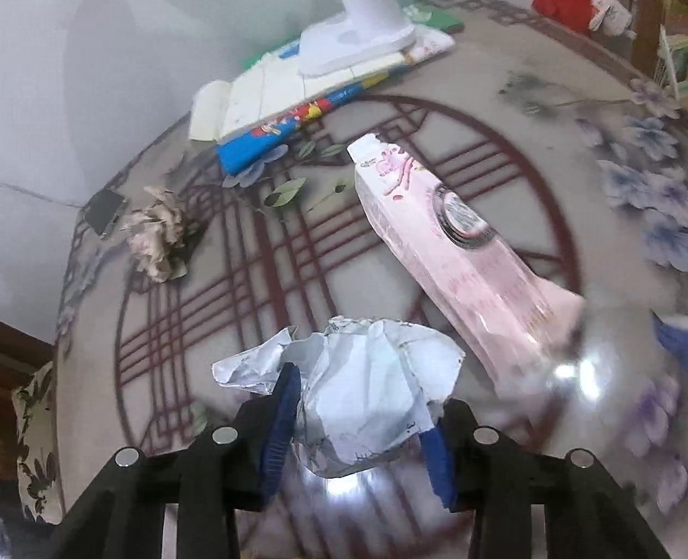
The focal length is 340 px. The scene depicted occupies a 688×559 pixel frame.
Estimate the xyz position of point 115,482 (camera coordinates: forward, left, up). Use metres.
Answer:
(0.051, 0.051, -0.044)

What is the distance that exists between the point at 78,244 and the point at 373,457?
0.654 metres

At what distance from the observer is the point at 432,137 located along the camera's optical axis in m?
0.260

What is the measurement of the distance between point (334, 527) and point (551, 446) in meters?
0.134

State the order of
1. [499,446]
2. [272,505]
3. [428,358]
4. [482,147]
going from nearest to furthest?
[499,446] → [428,358] → [272,505] → [482,147]

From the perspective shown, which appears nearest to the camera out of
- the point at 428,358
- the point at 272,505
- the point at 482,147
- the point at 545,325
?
the point at 428,358

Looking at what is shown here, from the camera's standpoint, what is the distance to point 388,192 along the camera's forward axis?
0.194 metres

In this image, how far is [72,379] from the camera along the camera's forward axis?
32.4 cm

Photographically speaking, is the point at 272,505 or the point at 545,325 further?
the point at 272,505

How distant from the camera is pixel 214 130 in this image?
0.340 metres

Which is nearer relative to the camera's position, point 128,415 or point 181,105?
point 128,415

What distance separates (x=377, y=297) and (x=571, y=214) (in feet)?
0.484

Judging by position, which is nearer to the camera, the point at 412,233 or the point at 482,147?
the point at 412,233

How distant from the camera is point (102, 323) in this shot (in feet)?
1.101

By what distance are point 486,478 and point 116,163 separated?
28.74 inches

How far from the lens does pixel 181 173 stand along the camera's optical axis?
1.307ft

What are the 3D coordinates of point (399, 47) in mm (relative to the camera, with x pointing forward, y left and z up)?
(295, -58, 252)

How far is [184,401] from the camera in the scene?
238mm

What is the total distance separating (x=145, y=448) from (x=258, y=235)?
22.2cm

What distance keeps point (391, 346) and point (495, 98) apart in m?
0.275

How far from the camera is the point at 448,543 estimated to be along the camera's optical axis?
13.4 centimetres

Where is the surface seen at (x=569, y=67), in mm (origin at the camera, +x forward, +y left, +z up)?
(245, -240, 234)

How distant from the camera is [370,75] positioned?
0.297 m
